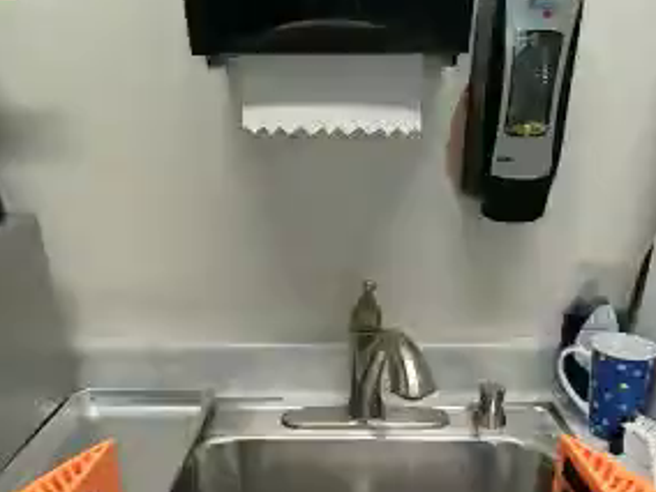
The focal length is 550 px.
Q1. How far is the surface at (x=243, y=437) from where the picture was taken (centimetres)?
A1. 80.5 cm

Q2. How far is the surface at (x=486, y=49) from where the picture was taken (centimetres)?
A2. 75.4 cm

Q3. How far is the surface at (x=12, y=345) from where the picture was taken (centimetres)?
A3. 73.8 cm

